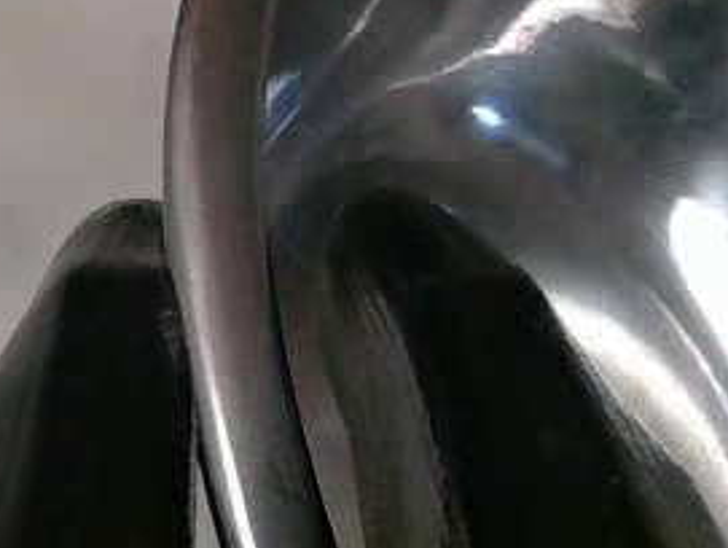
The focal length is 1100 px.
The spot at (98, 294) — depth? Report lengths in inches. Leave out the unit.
2.9
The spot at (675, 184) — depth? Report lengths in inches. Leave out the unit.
7.4
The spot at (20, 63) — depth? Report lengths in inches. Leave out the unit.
29.4
